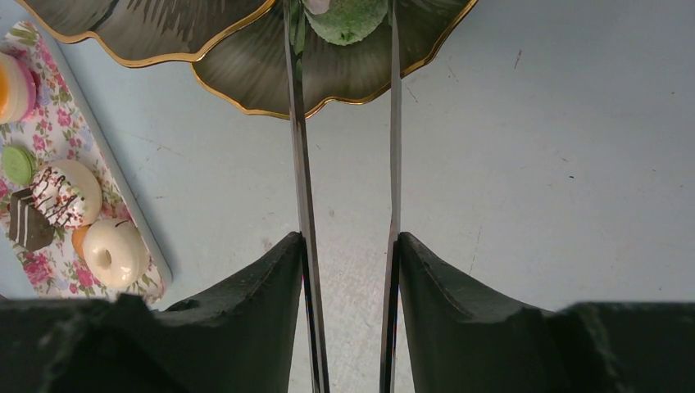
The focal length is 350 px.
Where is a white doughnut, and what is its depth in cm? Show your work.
Pixel: (116, 255)
Edges: (99, 221), (130, 284)
Size in the image = √((130 - 99)² + (284 - 221)²) = 70 px
Physical size ≈ 6.7 cm
Distance from the camera = focal length × physical size / size in the image = 350 × 6.7 / 70 = 33.5 cm
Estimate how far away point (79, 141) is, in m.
0.354
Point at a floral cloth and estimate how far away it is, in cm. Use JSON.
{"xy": [54, 134], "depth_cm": 36.5}
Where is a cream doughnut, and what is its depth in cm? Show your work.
Pixel: (65, 188)
Edges: (59, 161), (75, 228)
Size in the image = √((75 - 59)² + (228 - 161)²) = 69 px
Physical size ≈ 6.7 cm
Distance from the camera = focal length × physical size / size in the image = 350 × 6.7 / 69 = 34.0 cm
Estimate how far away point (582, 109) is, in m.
0.206
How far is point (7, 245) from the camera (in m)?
0.447
